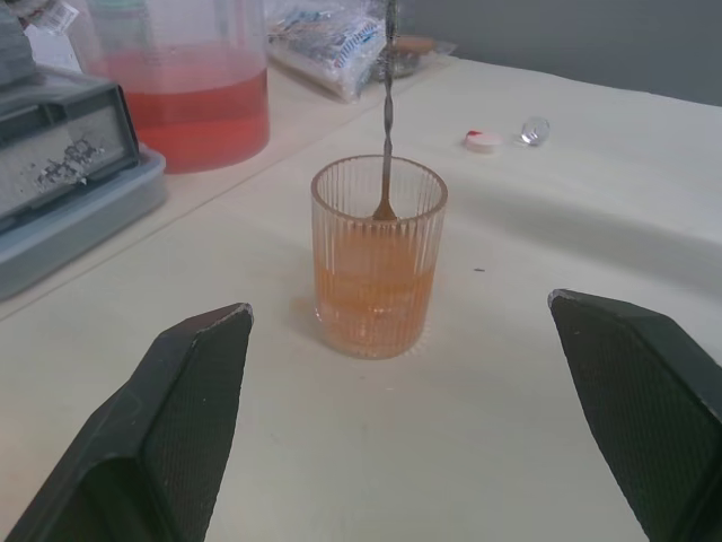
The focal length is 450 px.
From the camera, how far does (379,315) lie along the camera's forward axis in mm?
231

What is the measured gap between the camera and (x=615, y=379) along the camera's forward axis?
0.251ft

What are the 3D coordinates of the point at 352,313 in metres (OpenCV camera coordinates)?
(-0.004, 0.021, 0.231)

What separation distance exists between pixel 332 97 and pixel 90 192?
337mm

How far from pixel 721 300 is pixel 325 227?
0.884ft

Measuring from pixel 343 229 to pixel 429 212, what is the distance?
40 mm

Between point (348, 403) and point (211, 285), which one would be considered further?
point (211, 285)

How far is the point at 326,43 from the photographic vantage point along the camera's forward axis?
0.56 m

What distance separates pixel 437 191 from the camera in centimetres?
22.3

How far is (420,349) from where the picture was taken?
10.16 inches

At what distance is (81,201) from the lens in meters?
0.31

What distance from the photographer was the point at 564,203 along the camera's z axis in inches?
15.13

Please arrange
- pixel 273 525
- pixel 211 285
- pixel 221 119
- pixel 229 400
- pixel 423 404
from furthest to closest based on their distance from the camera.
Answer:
pixel 221 119
pixel 211 285
pixel 423 404
pixel 273 525
pixel 229 400

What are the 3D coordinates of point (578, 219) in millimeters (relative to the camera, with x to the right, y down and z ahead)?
(180, -43, 365)

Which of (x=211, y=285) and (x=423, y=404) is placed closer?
(x=423, y=404)

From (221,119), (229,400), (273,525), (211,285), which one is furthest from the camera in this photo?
(221,119)

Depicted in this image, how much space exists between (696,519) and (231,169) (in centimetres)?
41.5

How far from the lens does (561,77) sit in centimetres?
66.7

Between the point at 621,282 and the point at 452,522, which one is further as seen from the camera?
the point at 621,282

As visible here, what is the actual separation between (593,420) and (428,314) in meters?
0.20

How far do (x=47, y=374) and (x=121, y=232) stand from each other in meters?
0.13

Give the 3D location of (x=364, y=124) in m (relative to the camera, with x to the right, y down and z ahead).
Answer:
(0.005, -0.168, 0.509)

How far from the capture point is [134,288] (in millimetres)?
296
